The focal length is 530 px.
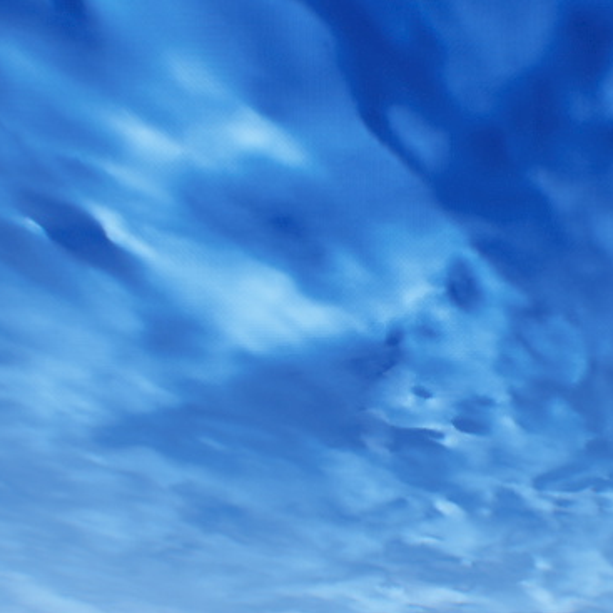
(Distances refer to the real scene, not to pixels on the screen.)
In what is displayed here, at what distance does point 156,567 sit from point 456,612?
36.3ft

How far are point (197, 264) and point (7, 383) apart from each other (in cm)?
608

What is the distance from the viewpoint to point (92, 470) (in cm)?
1483

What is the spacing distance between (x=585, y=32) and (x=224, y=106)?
15.4 ft

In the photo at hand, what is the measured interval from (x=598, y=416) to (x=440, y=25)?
8.45 m

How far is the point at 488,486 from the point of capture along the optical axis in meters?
13.0

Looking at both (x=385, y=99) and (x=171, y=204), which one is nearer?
(x=385, y=99)

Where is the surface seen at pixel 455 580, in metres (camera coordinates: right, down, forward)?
(5.07, 9.32, 16.93)

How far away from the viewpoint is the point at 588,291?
8.62m

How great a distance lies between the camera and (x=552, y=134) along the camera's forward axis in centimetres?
711

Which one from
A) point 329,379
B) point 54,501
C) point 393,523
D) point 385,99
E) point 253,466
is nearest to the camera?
point 385,99

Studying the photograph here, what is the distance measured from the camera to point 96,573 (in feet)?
65.1

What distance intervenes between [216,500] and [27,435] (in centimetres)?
495

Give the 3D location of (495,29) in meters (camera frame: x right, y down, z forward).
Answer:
(2.32, -3.33, 6.47)

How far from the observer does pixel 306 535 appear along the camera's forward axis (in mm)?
15938

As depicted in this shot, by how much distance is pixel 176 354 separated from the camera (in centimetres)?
1128

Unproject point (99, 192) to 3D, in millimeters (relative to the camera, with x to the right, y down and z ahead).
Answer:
(-3112, -1705, 9008)

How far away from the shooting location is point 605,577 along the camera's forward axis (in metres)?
15.5

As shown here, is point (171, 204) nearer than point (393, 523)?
Yes

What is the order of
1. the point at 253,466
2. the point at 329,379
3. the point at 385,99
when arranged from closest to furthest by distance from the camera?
the point at 385,99 < the point at 329,379 < the point at 253,466

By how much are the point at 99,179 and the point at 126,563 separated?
15.1 metres

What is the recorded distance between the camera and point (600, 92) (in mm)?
6664
